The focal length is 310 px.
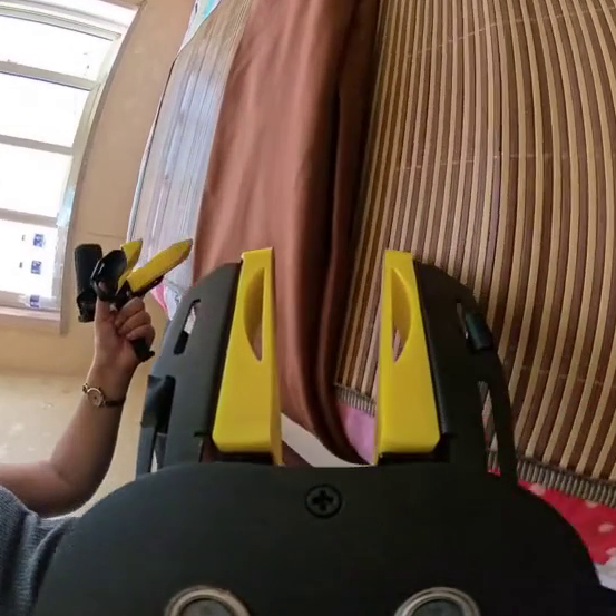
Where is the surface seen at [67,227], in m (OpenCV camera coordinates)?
(-1.108, -0.323, 1.164)

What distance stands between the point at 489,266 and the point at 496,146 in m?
0.056

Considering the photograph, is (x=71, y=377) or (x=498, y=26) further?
(x=71, y=377)

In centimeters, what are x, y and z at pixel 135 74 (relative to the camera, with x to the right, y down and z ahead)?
(-83.7, -105.2, 107.5)

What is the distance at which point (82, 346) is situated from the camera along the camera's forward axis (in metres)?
1.359

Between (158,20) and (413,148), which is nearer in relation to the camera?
(413,148)

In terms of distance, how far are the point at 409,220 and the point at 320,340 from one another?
3.47 inches

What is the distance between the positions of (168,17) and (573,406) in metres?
1.896

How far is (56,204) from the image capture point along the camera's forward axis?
1189 mm

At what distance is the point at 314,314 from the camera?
191 millimetres

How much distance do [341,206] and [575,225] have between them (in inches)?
5.09

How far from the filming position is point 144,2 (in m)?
0.937

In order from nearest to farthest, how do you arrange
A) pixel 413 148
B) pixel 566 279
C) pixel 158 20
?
pixel 566 279 < pixel 413 148 < pixel 158 20

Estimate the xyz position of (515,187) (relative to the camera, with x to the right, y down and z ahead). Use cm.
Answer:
(8.9, -4.9, 11.0)

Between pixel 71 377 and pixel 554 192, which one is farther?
pixel 71 377

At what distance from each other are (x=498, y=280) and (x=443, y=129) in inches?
3.31

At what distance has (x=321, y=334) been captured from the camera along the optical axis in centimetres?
19.1

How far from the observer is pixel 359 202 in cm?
18.6

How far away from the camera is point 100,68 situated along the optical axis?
110.4cm

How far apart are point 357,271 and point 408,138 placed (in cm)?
8.4

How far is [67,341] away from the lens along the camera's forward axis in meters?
1.308

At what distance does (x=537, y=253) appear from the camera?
0.340 ft

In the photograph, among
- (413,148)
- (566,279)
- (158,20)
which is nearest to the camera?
(566,279)
